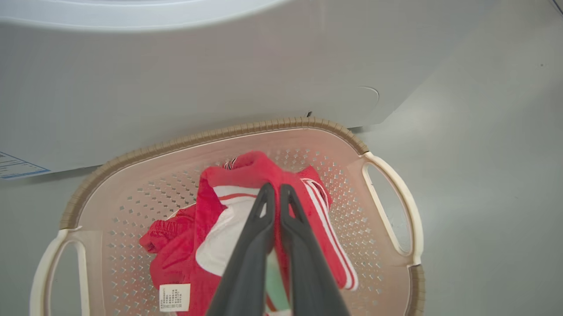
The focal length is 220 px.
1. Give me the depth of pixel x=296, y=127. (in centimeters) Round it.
22
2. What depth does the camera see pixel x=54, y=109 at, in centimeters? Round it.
18
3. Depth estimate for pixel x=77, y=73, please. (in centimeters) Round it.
16
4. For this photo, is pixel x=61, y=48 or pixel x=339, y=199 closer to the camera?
pixel x=61, y=48
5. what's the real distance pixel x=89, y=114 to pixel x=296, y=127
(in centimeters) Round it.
20
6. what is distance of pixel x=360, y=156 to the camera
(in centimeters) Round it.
19
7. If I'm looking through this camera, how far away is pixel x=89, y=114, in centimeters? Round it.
20
